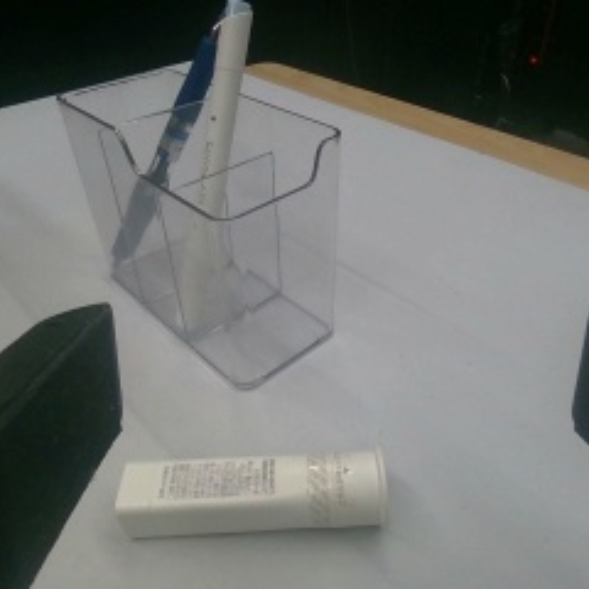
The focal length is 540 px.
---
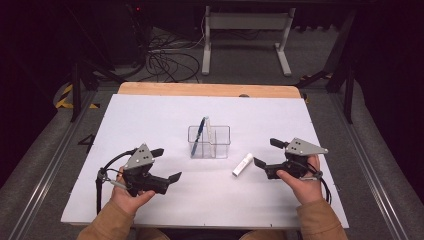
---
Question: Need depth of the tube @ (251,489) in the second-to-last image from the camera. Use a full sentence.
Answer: The tube @ (251,489) in the second-to-last image lies at roughly 17.3 cm from the camera.

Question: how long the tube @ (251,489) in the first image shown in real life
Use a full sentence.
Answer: The overall length of the tube @ (251,489) in the first image shown works out to 8.8 cm.

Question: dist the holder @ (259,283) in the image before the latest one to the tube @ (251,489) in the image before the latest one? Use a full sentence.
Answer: The holder @ (259,283) in the image before the latest one and the tube @ (251,489) in the image before the latest one sit about 7.6 cm from each other.

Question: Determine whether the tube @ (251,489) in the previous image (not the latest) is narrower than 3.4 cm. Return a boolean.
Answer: True

